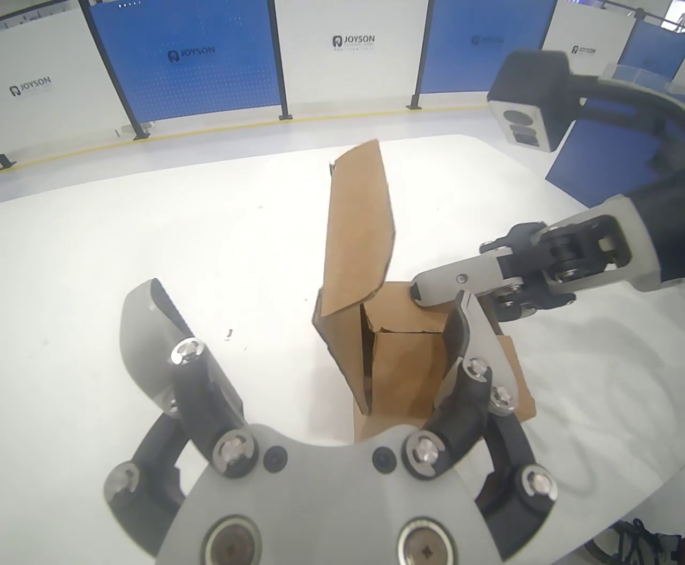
1. Please estimate how far the point at (478, 99) lies from the point at (576, 480).
A) 12.7 feet
B) 20.9 feet
A
2. Can you estimate how far the point at (223, 258) is from the point at (237, 77)?
A) 9.7 feet
B) 6.7 feet
A
3. Is distance camera to the point at (245, 118) smaller than 5 feet?
A) Yes
B) No
B
